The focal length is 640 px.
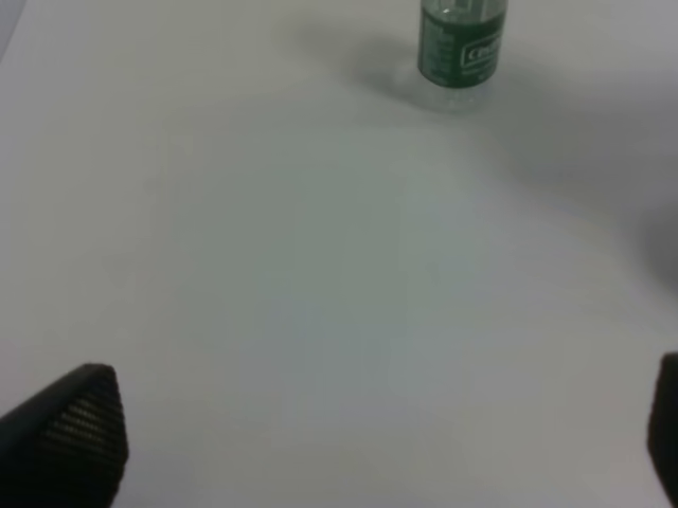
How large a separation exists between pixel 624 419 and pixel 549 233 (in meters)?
0.12

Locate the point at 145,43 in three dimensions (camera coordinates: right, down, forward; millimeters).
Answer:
(-158, -170, 515)

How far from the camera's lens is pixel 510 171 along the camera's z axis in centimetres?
42.2

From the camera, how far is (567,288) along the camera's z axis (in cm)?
36.7

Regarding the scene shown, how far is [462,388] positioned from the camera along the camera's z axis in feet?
1.09

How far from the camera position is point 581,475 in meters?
0.30

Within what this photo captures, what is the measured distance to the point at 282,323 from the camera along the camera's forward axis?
35.9 cm

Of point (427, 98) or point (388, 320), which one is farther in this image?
point (427, 98)

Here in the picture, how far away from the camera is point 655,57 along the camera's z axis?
19.19 inches

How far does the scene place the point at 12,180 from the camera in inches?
16.93

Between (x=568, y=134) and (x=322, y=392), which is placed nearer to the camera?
(x=322, y=392)

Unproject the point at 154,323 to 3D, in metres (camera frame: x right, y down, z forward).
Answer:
(-0.107, 0.037, 0.361)

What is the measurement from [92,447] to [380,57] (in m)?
0.43

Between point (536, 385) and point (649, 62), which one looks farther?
point (649, 62)

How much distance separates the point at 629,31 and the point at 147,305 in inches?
16.38

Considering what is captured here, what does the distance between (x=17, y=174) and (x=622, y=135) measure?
16.02 inches

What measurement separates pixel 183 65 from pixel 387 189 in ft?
0.66

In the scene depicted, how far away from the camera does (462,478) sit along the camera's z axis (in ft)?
1.00

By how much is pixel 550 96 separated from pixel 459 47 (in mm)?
92

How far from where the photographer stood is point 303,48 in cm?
50.6

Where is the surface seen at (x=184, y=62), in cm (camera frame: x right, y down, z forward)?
(-12.3, -15.1, 49.9)
